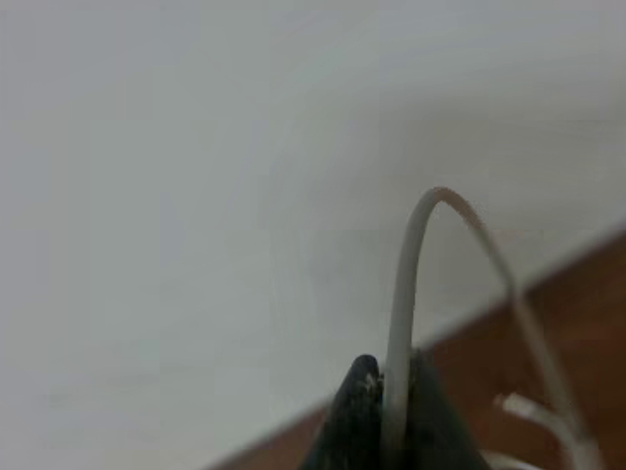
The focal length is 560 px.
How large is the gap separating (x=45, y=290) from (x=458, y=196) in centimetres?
23.3

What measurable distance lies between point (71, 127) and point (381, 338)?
0.254 meters

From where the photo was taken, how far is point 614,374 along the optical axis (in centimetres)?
36.2

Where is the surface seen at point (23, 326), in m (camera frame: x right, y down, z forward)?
(-0.143, 0.045, 0.296)

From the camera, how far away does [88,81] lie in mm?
230

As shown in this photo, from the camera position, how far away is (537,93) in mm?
310

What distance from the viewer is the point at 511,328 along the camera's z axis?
41.1 cm

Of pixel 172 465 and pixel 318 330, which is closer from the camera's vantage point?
pixel 318 330

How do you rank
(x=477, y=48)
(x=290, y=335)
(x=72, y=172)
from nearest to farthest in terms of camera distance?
(x=72, y=172), (x=477, y=48), (x=290, y=335)

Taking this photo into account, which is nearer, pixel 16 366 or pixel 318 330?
pixel 16 366

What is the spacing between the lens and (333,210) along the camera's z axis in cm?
31.4

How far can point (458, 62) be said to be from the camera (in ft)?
0.916

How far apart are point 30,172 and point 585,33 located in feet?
0.947

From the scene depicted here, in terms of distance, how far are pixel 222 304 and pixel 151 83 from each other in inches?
5.54

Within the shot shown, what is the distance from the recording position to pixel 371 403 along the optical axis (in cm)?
7.8

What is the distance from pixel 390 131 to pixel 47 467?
296mm

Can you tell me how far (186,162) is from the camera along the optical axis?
0.875 feet

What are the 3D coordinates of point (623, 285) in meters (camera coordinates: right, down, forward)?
(0.234, 0.039, 0.397)

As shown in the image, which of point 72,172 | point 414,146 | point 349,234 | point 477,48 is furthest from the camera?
point 349,234

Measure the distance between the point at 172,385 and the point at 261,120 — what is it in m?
0.186

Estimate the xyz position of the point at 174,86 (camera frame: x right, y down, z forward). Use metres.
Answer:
(-0.058, -0.064, 0.242)

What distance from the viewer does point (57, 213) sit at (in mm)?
263

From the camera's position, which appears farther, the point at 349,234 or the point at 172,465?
the point at 172,465
